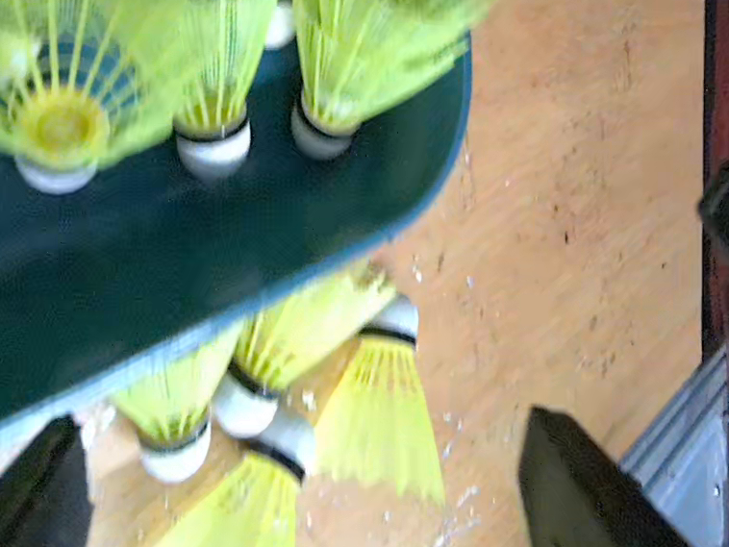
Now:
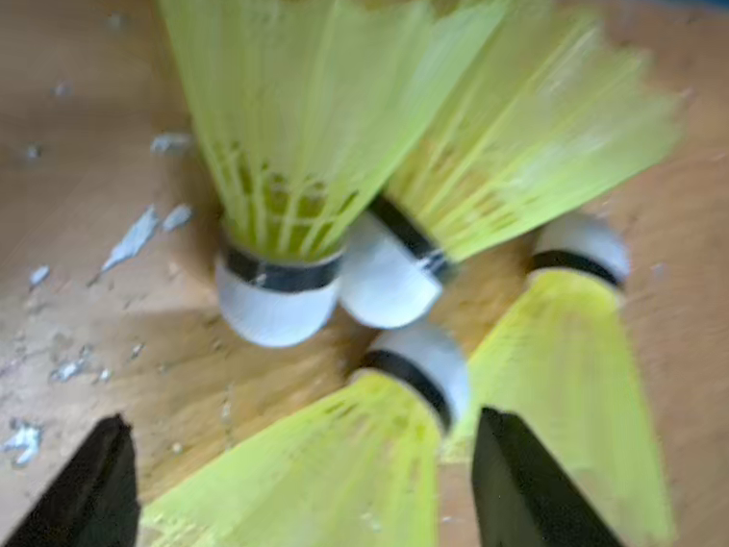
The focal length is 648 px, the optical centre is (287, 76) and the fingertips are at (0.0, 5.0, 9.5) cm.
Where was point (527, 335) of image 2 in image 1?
[352, 390]
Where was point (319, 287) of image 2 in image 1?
[193, 444]
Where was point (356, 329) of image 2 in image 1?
[234, 438]
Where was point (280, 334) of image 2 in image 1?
[184, 472]
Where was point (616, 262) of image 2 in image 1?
[408, 321]
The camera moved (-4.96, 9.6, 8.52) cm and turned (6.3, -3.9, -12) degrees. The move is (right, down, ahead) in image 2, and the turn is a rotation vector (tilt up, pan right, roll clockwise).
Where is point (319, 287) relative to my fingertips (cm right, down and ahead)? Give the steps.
Match in image 1: (193, 444)
Lens distortion: small, but non-square pixels can throw off triangulation
Estimated depth ≈ 12.6 cm
Right of the camera ≈ 0.6 cm
Down from the camera ≈ 3.9 cm
Offset = (right, down, depth) - fingertips = (0.6, 3.9, 12.6) - (0.0, 5.0, 9.5) = (0.6, -1.1, 3.1) cm
Between the fingers? no
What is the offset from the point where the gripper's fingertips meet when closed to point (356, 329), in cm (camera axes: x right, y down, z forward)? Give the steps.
Match in image 1: (234, 438)
Lens distortion: small, but non-square pixels can throw off triangulation
Estimated depth ≈ 16.8 cm
Right of the camera ≈ 1.8 cm
Down from the camera ≈ 6.2 cm
Offset = (right, down, depth) - fingertips = (1.8, 6.2, 16.8) - (0.0, 5.0, 9.5) = (1.8, 1.2, 7.3) cm
Between the fingers? no
